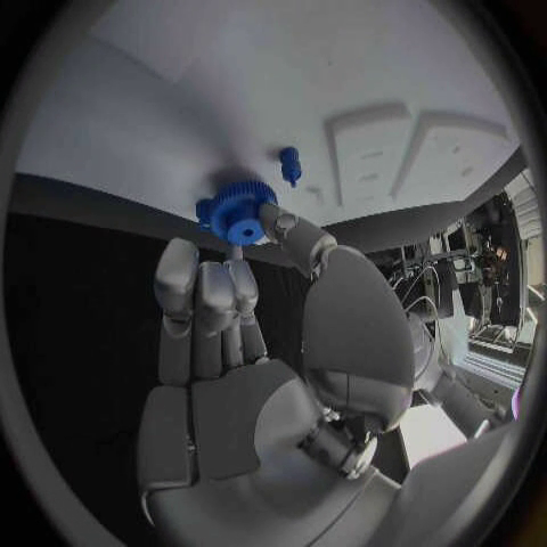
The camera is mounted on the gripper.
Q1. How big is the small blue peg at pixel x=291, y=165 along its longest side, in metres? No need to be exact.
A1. 0.02

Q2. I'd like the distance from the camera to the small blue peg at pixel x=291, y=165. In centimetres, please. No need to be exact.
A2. 9

